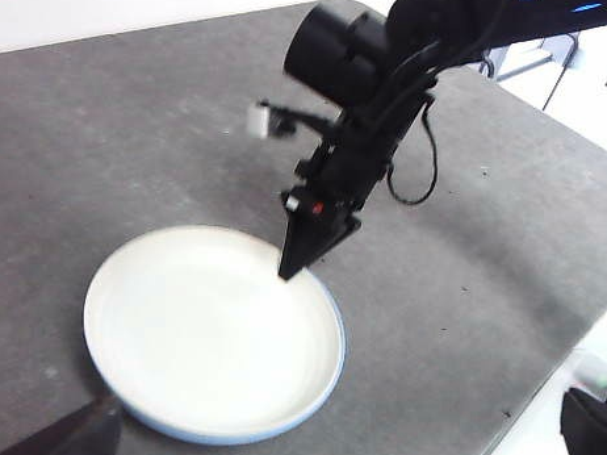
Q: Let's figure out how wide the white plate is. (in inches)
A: About 8.6 inches.
